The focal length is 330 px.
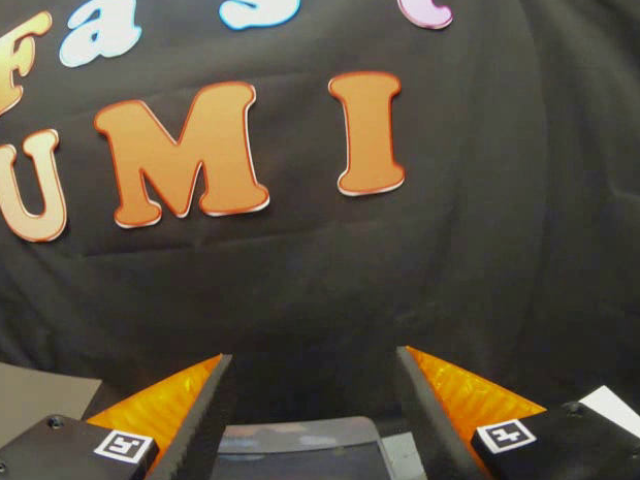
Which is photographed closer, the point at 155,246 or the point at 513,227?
the point at 155,246

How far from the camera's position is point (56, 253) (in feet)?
2.254

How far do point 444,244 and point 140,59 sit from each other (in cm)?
96.4

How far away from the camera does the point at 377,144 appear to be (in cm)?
77.1

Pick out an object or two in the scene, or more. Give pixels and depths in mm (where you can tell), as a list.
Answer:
- black cloth wall [571,201]: 824 mm
- grey flat board [3,403]

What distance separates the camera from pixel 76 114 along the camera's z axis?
0.583 metres

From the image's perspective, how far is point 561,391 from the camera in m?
0.927

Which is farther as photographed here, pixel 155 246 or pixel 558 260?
pixel 558 260

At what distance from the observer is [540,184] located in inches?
35.96

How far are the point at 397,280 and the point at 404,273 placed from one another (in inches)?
1.11

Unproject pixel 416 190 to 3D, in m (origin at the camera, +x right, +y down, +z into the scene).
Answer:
(0.250, -0.144, 0.828)

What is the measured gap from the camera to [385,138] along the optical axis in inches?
30.35

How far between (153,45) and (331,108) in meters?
0.474

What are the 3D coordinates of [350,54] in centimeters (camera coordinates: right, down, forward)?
(7.7, -51.1, 68.2)

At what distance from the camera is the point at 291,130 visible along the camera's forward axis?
0.718 metres

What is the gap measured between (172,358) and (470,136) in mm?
1110

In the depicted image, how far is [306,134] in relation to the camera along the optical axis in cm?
72.8

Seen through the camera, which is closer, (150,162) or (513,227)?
(150,162)
